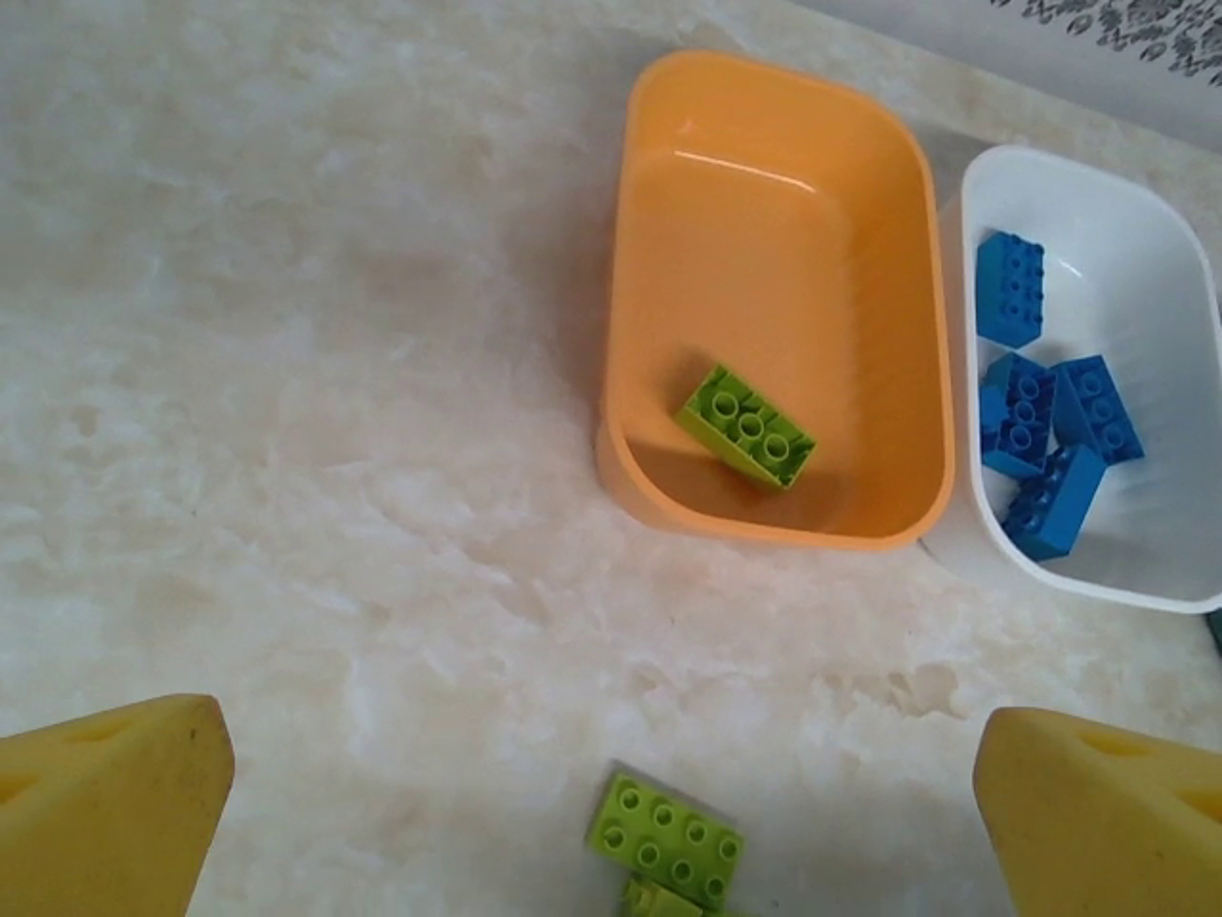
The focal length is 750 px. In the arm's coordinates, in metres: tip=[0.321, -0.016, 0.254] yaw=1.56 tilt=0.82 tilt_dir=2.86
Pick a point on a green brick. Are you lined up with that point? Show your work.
Green brick: pixel (728, 415)
Going straight down, the gripper lands at: (443, 727)
Offset right in the image ≈ 0.121 m
Offset up in the image ≈ 0.142 m
Image right, in the arm's axes = (cos(yaw), sin(yaw)) = (cos(1.56), sin(1.56)) = (0.011, 1.000)
Image up, in the arm's axes = (-sin(yaw), cos(yaw)) = (-1.000, 0.011)
Move = offset right * image right + offset up * image up = 0.121 * (0.011, 1.000) + 0.142 * (-1.000, 0.011) = (-0.141, 0.123) m
Target = tip + move = (0.321, -0.016) + (-0.141, 0.123) = (0.180, 0.107) m
Distance to move = sqrt((-0.141)^2 + 0.123^2) = 0.187 m
Lined up (within 0.02 m)? 0.187 >= 0.02, so no
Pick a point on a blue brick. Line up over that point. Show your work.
Blue brick: pixel (1045, 516)
Going straight down, the gripper lands at: (443, 727)
Offset right in the image ≈ 0.292 m
Offset up in the image ≈ 0.103 m
Image right, in the arm's axes = (cos(yaw), sin(yaw)) = (cos(1.56), sin(1.56)) = (0.011, 1.000)
Image up, in the arm's axes = (-sin(yaw), cos(yaw)) = (-1.000, 0.011)
Move = offset right * image right + offset up * image up = 0.292 * (0.011, 1.000) + 0.103 * (-1.000, 0.011) = (-0.100, 0.293) m
Target = tip + move = (0.321, -0.016) + (-0.100, 0.293) = (0.221, 0.277) m
Distance to move = sqrt((-0.100)^2 + 0.293^2) = 0.310 m
Already lined up (within 0.02 m)? 0.310 >= 0.02, so no
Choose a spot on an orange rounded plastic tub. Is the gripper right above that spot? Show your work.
Orange rounded plastic tub: pixel (778, 228)
Going straight down, the gripper lands at: (443, 727)
Offset right in the image ≈ 0.167 m
Offset up in the image ≈ 0.271 m
Image right, in the arm's axes = (cos(yaw), sin(yaw)) = (cos(1.56), sin(1.56)) = (0.011, 1.000)
Image up, in the arm's axes = (-sin(yaw), cos(yaw)) = (-1.000, 0.011)
Move = offset right * image right + offset up * image up = 0.167 * (0.011, 1.000) + 0.271 * (-1.000, 0.011) = (-0.269, 0.170) m
Target = tip + move = (0.321, -0.016) + (-0.269, 0.170) = (0.052, 0.154) m
Distance to move = sqrt((-0.269)^2 + 0.170^2) = 0.318 m
Lined up (within 0.02 m)? 0.318 >= 0.02, so no
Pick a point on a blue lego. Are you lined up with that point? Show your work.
Blue lego: pixel (1093, 419)
Going straight down, the gripper lands at: (443, 727)
Offset right in the image ≈ 0.345 m
Offset up in the image ≈ 0.166 m
Image right, in the arm's axes = (cos(yaw), sin(yaw)) = (cos(1.56), sin(1.56)) = (0.011, 1.000)
Image up, in the arm's axes = (-sin(yaw), cos(yaw)) = (-1.000, 0.011)
Move = offset right * image right + offset up * image up = 0.345 * (0.011, 1.000) + 0.166 * (-1.000, 0.011) = (-0.162, 0.347) m
Target = tip + move = (0.321, -0.016) + (-0.162, 0.347) = (0.159, 0.331) m
Distance to move = sqrt((-0.162)^2 + 0.347^2) = 0.383 m
Lined up (within 0.02 m)? 0.383 >= 0.02, so no
